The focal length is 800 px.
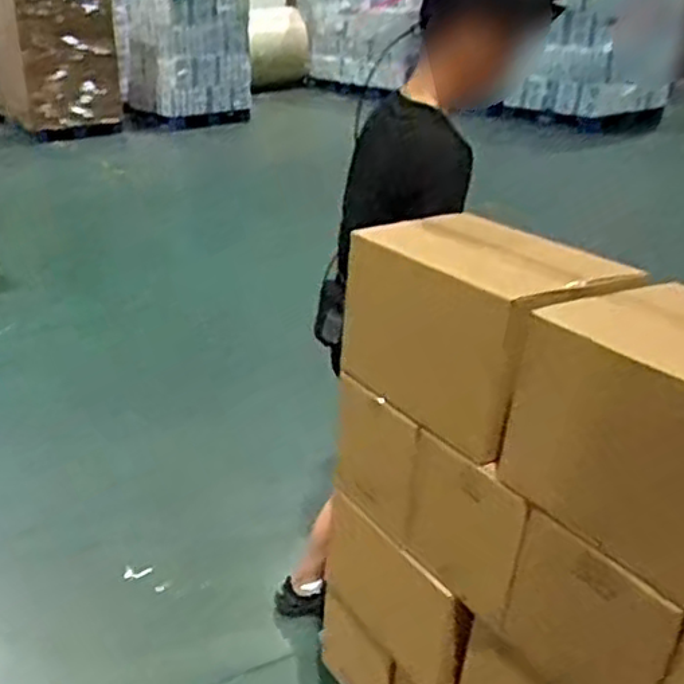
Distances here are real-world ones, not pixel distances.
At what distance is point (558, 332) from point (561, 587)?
363 millimetres

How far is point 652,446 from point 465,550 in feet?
1.182

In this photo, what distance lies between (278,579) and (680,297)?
150.1 centimetres

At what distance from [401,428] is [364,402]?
0.105 meters

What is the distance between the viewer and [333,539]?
1.738 meters

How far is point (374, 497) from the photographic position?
5.214ft

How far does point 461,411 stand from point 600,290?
0.845 feet

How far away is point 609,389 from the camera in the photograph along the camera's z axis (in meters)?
1.163

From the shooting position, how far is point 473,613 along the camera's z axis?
1388mm

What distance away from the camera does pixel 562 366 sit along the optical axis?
119.9 centimetres

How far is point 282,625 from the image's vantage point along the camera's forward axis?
224.3 cm

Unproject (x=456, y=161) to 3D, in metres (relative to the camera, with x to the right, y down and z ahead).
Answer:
(0.220, -0.357, 1.885)

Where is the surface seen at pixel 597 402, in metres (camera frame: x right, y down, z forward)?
(0.340, 0.095, 1.196)

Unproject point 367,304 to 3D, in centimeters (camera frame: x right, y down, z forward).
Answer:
(3.6, -5.7, 153.0)

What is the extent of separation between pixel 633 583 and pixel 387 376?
0.567 meters

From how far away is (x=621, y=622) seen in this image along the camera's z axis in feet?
3.582

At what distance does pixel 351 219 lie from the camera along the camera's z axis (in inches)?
86.29

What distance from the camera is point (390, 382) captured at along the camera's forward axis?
1492 millimetres
